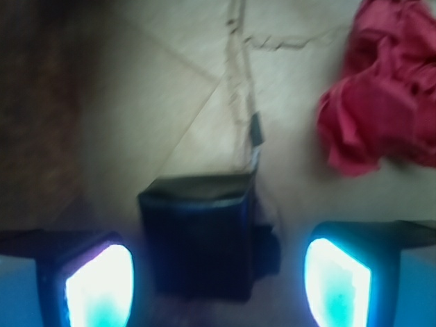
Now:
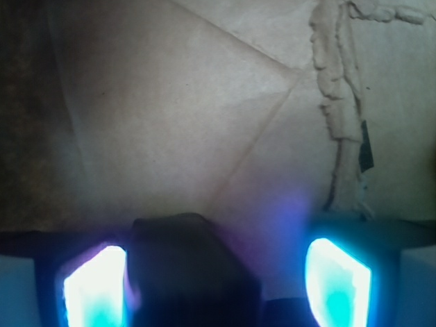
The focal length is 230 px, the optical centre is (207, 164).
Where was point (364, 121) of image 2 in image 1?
[257, 113]
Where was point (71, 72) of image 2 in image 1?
[83, 73]
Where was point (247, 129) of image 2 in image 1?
[187, 115]
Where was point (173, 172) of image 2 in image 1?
[142, 141]
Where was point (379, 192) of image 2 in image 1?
[267, 160]
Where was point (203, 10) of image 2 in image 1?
[165, 39]
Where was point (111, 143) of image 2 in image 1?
[104, 121]
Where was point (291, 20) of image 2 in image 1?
[215, 48]
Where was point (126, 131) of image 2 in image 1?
[114, 113]
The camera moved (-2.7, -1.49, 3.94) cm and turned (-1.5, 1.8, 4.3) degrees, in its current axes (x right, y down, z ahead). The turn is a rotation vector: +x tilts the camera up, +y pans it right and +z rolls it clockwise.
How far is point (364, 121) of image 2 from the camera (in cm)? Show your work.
In image 1: (257, 113)
Lens distortion: too large to triangulate
Depth: about 6.2 cm
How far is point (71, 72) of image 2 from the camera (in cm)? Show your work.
In image 1: (83, 73)
Lens distortion: too large to triangulate
Depth: about 7.8 cm
